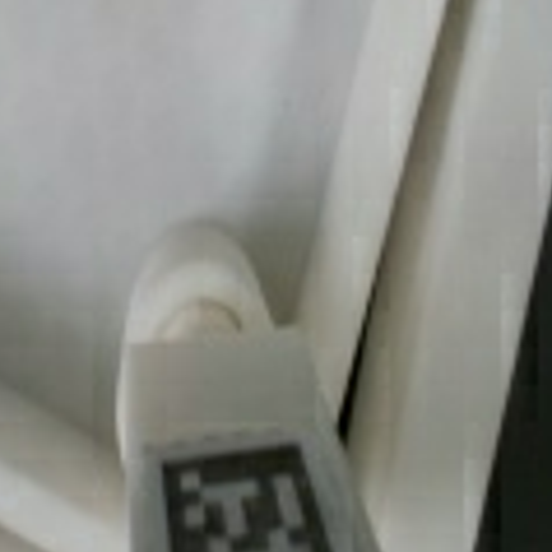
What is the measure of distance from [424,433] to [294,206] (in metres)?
0.042

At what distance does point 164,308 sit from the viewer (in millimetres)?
142

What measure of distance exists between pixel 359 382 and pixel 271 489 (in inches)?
2.12

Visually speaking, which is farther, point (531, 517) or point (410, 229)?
point (531, 517)

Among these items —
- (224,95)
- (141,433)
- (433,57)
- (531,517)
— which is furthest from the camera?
(531,517)

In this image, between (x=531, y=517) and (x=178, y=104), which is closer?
(x=178, y=104)

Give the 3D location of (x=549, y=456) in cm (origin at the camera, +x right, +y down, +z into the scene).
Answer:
(6.8, 2.6, 18.5)

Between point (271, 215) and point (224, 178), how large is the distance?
0.012 meters

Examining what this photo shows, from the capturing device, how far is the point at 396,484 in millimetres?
149

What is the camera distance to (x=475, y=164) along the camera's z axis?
144mm

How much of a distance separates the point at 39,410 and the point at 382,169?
8.0cm

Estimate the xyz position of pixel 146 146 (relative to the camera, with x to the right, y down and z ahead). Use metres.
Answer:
(-0.029, -0.016, 0.161)

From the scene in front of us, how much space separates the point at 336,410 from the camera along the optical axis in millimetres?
147

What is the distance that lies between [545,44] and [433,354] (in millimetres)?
39

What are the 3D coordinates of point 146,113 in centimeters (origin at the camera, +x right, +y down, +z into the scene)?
(-2.8, -2.0, 16.0)

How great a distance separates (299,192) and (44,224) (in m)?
0.057

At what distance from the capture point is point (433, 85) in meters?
0.143

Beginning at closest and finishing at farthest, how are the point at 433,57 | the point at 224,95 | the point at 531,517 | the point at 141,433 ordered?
the point at 141,433 < the point at 433,57 < the point at 224,95 < the point at 531,517

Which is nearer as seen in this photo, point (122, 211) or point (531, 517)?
point (122, 211)

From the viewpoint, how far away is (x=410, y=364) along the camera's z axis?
14.7 cm

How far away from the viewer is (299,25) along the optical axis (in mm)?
163

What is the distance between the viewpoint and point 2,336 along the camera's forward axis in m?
0.159

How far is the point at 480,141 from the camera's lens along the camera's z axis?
0.144 metres
